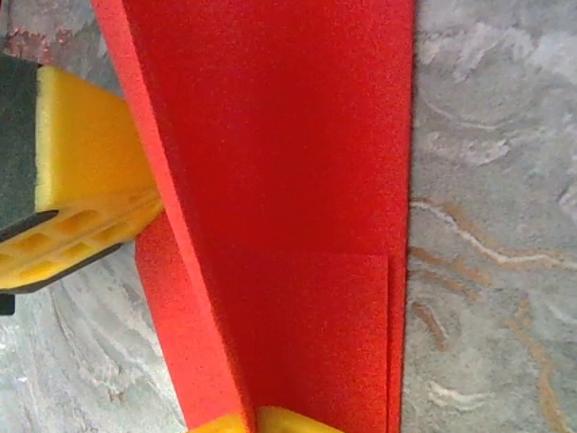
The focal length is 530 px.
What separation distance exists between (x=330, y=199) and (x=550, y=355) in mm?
43

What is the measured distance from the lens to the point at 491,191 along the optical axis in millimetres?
77

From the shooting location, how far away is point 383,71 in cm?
9.2

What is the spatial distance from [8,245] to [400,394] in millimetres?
92

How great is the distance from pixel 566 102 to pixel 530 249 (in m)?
0.020

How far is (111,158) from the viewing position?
0.400 ft

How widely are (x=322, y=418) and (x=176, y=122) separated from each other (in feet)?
0.221

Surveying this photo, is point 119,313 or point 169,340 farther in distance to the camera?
point 119,313

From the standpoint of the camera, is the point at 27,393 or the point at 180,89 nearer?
the point at 180,89

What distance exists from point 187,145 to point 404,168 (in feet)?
0.160

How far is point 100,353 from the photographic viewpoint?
0.172 meters

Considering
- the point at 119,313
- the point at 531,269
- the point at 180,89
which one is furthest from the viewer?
the point at 119,313

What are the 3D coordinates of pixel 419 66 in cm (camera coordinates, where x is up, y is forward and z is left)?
(2.4, 8.8, -2.1)

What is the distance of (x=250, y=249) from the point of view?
105 mm

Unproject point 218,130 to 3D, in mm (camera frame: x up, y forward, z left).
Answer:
(18, 112, 15)

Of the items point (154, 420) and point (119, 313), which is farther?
point (119, 313)

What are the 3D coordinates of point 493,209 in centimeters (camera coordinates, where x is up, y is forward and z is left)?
(0.1, 7.6, -2.9)

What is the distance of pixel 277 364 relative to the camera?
9.8 centimetres

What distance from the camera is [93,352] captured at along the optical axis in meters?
0.177

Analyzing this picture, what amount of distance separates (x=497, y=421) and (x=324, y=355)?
0.097ft

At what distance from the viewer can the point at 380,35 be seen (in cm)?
9.2

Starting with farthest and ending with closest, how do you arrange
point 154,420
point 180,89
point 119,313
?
point 119,313 → point 154,420 → point 180,89

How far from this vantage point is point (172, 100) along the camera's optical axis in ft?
0.378
